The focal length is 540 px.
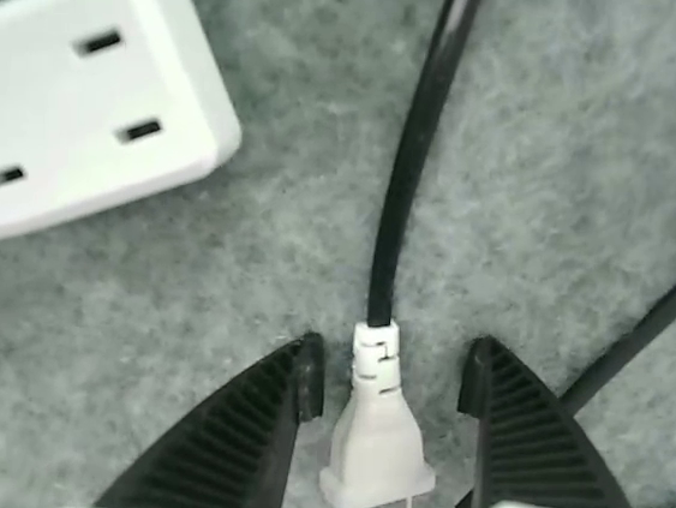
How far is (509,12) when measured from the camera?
106 millimetres

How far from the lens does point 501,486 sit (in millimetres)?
83

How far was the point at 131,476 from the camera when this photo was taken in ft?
0.279

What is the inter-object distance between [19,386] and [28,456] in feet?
0.066

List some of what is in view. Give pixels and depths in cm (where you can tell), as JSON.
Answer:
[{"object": "outlet socket", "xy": [81, 96], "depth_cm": 8.7}, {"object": "cable", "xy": [418, 144]}]

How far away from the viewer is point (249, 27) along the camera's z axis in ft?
0.339

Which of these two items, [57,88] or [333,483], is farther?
[333,483]

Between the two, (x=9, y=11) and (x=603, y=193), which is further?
(x=603, y=193)

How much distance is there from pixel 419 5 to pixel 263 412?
0.271 feet

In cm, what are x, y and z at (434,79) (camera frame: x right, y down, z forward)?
(1.8, -3.2, 10.2)

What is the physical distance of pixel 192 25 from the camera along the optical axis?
0.093m

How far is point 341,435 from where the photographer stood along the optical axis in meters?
0.133

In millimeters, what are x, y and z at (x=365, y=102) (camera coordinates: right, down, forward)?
(6, -30, 110)

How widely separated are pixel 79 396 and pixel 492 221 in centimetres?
10.3

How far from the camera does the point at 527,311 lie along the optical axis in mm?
130

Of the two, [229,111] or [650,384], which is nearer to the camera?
[229,111]

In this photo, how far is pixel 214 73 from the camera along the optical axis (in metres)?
0.097
